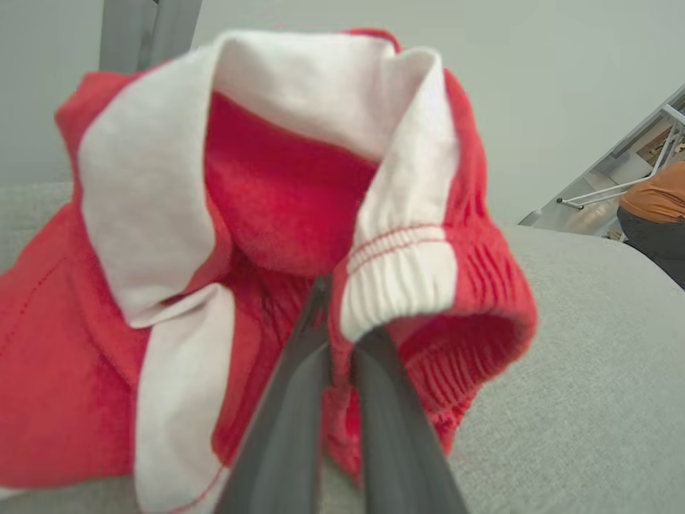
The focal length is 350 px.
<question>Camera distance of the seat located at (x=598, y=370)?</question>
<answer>23.6 centimeters</answer>
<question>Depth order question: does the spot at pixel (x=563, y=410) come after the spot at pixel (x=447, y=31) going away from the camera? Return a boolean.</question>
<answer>False</answer>
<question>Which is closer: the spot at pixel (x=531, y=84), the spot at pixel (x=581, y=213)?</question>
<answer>The spot at pixel (x=531, y=84)</answer>
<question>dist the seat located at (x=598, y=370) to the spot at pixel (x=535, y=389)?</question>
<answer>8.8 centimeters</answer>
